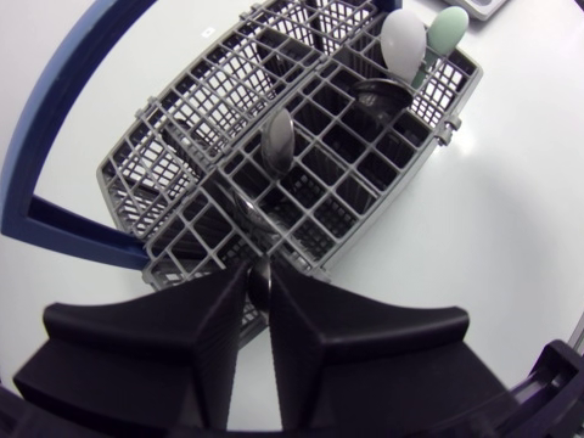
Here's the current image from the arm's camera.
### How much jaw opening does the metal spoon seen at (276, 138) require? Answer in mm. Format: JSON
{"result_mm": 14}

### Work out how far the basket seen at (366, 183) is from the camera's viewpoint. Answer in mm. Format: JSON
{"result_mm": 115}

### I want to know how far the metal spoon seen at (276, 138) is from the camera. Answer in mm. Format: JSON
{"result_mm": 110}

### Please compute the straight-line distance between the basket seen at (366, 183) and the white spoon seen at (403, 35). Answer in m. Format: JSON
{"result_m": 0.073}

